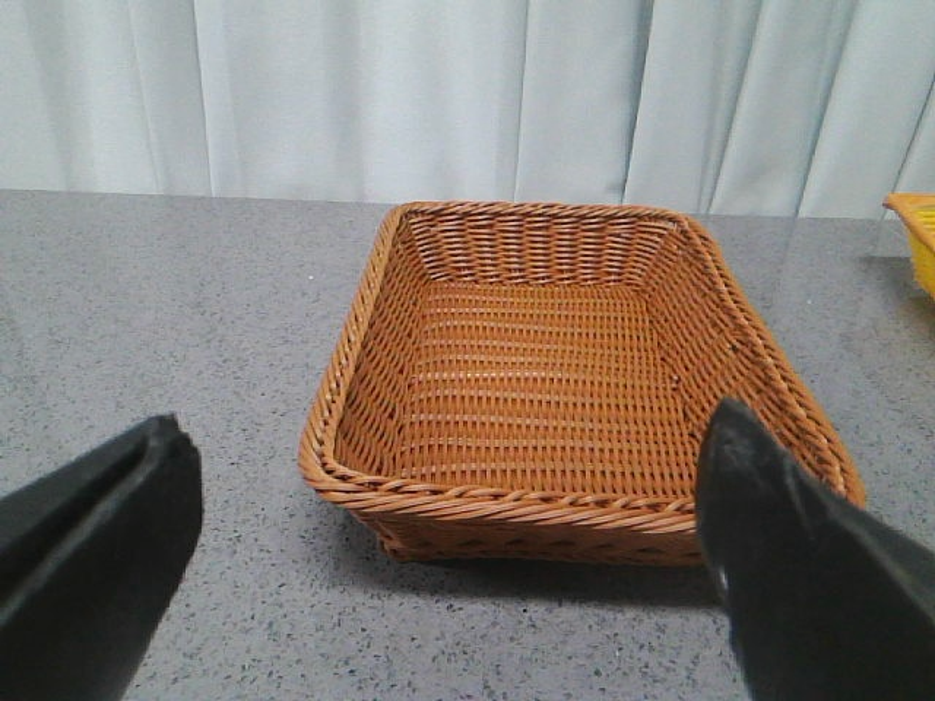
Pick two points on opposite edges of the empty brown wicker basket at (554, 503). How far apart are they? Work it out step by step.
Real span ≈ 24.4 cm
Edge pixels: (323, 378), (805, 387)
Span in pixels = √((805 − 323)² + (387 − 378)²) = 482 px
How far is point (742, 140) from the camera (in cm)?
72.8
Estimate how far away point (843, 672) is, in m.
0.073
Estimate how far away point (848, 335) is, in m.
0.549
